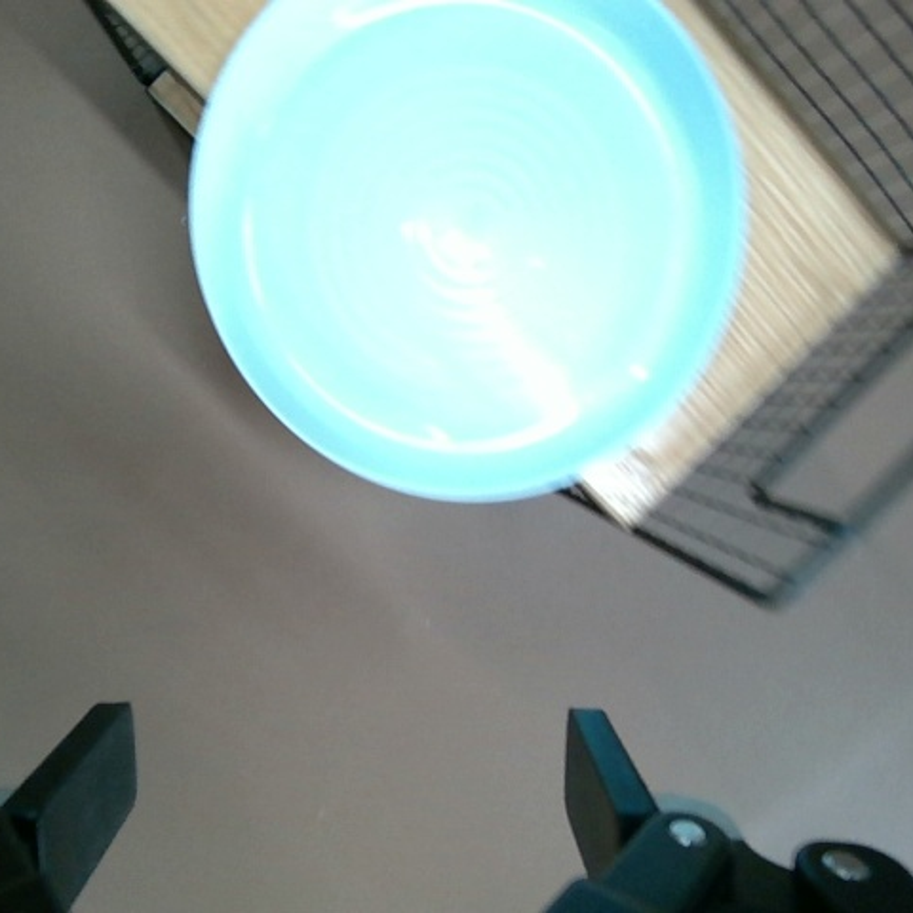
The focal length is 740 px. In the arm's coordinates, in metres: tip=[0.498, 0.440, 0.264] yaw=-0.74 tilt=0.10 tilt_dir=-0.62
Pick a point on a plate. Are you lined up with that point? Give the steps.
Plate: at (466, 208)
Spot straight below the gripper: (338, 513)
Offset right in the picture: about 0.046 m
Offset up in the picture: about 0.138 m
Picture right, in the arm's axes = (cos(yaw), sin(yaw)) = (cos(-0.74), sin(-0.74)) = (0.738, -0.674)
Picture up, in the arm's axes = (-sin(yaw), cos(yaw)) = (0.674, 0.738)
Move = offset right * picture right + offset up * picture up = 0.046 * (0.738, -0.674) + 0.138 * (0.674, 0.738) = (0.127, 0.071) m
Target = tip + move = (0.498, 0.440) + (0.127, 0.071) = (0.625, 0.511) m
Distance to move = sqrt(0.127^2 + 0.071^2) = 0.145 m
Lined up (within 0.02 m)? 0.145 >= 0.02, so no
